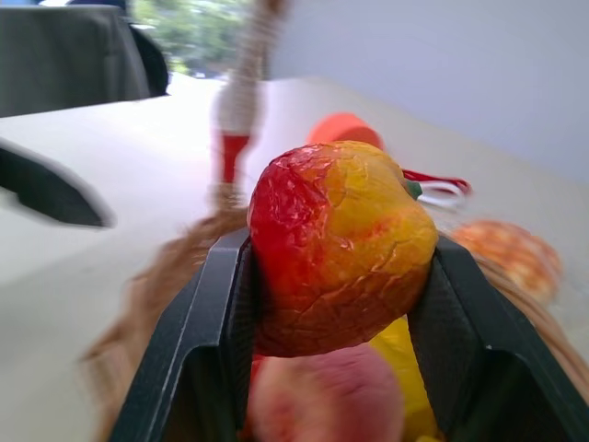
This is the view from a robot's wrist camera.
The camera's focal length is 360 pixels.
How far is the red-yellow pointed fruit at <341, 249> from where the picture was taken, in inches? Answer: ~2.8 in
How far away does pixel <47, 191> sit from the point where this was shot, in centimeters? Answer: ~16.5 cm
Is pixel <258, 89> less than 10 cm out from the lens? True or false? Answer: false
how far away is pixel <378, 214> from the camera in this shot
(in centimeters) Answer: ~7.4 cm
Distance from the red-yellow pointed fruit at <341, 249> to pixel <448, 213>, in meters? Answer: ~0.421 m
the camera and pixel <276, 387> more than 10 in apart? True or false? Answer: false
